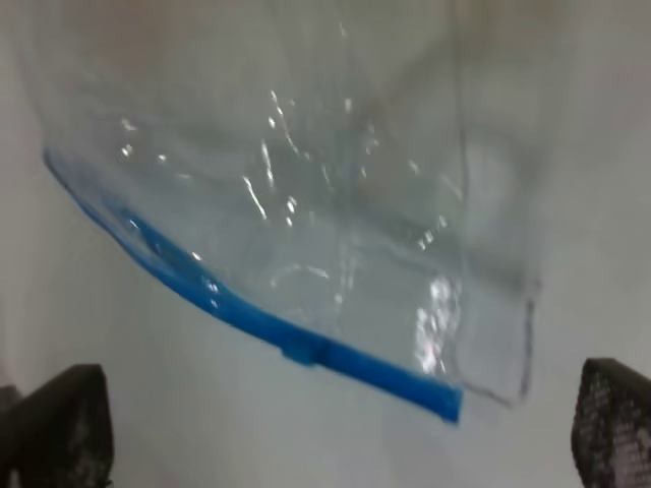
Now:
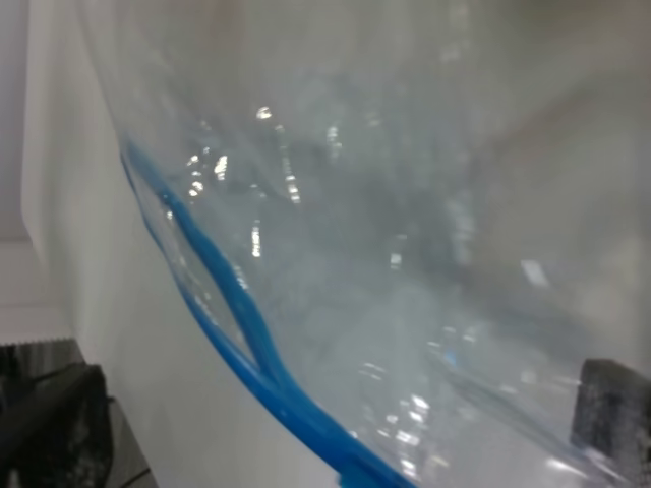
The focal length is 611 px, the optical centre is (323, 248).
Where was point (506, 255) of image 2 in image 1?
[393, 191]
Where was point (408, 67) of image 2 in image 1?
[303, 59]
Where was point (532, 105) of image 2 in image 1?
[398, 75]
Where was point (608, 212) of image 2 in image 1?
[458, 144]
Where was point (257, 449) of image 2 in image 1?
[206, 413]
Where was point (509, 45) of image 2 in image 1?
[377, 33]
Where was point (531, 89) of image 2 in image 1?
[396, 64]
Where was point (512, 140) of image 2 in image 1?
[387, 104]
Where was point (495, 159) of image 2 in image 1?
[377, 120]
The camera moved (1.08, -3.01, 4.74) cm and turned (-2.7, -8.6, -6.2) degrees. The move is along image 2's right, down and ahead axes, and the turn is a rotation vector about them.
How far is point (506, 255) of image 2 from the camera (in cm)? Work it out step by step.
Match in image 1: (393, 191)
Lens distortion: small
With the camera's turn undone = (393, 191) rotated by (2.7, 8.6, 6.2) degrees = (496, 173)
Shift in y = 173 - 255 = -82 px
Pixels from centre = 173 - 248 = -75 px
Depth = (focal length · move down - pixels from centre · move ahead) / shift = (611 · (-3.01) - (-75) · 4.74) / (-82) = (-1839.11 - (-355.5)) / (-82) = -1483.61 / (-82) = 18.1 cm
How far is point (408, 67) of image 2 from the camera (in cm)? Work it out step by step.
Match in image 1: (303, 59)
Lens distortion: small
With the camera's turn undone = (303, 59) rotated by (2.7, 8.6, 6.2) degrees = (418, 29)
Shift in y = 29 - 67 = -38 px
Pixels from centre = 29 - 248 = -219 px
Depth = (focal length · move down - pixels from centre · move ahead) / shift = (611 · (-3.01) - (-219) · 4.74) / (-38) = (-1839.11 - (-1038.06)) / (-38) = -801.05 / (-38) = 21.1 cm
